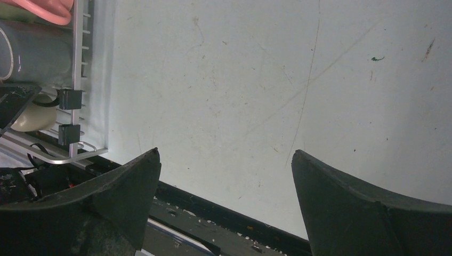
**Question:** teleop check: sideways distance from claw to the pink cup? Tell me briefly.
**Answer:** Close to 24.2 cm to the left.

